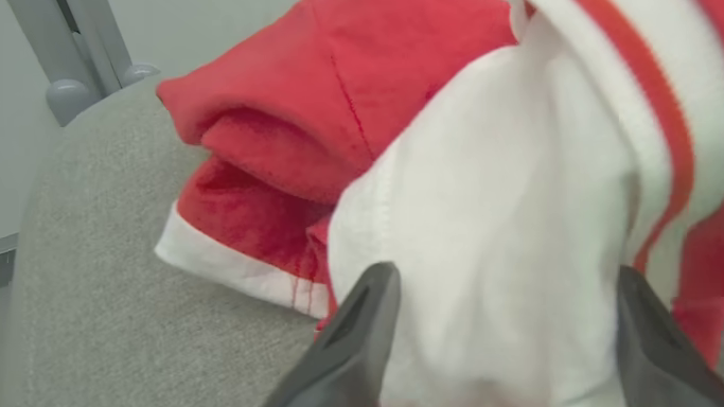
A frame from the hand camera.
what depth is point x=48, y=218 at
29 centimeters
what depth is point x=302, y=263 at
18 centimeters
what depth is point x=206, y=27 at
62 centimeters
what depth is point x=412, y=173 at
12 centimeters
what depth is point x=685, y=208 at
8 centimeters
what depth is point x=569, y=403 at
9 centimeters
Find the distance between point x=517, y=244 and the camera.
10 centimeters
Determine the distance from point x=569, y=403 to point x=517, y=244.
3 centimeters
